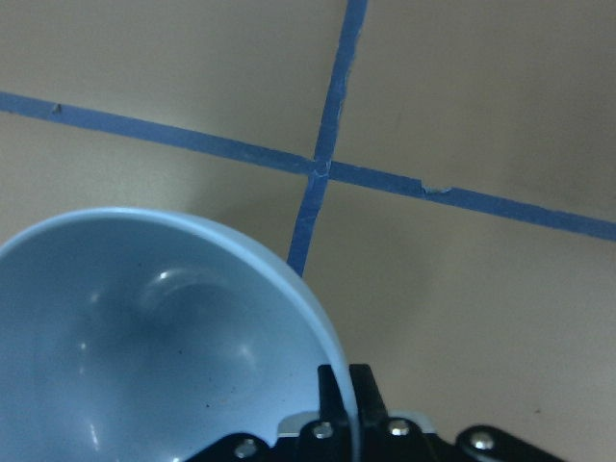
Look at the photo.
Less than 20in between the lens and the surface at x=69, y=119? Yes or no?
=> yes
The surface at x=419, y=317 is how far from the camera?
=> 9.9in
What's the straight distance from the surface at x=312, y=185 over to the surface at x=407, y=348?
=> 4.2in
